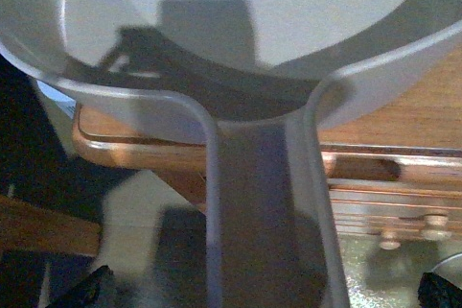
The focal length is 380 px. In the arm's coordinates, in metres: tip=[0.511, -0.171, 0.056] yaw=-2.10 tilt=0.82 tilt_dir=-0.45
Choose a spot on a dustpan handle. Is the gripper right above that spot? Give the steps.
Dustpan handle: at (263, 207)
Going straight down, the gripper lands at: (266, 283)
Gap right in the image ≈ -0.002 m
Gap up in the image ≈ 0.019 m
Image right, in the arm's axes = (cos(yaw), sin(yaw)) = (cos(-2.10), sin(-2.10)) = (-0.505, -0.863)
Image up, in the arm's axes = (-sin(yaw), cos(yaw)) = (0.863, -0.505)
Move = gap right × image right + gap up × image up = -0.002 × (-0.505, -0.863) + 0.019 × (0.863, -0.505) = (0.017, -0.008) m
Goal = tip + move = (0.511, -0.171) + (0.017, -0.008) = (0.528, -0.179) m
Length of the move = √(0.017² + (-0.008)²) = 0.019 m
Lined up (within 0.02 m)? 0.019 < 0.02, so yes
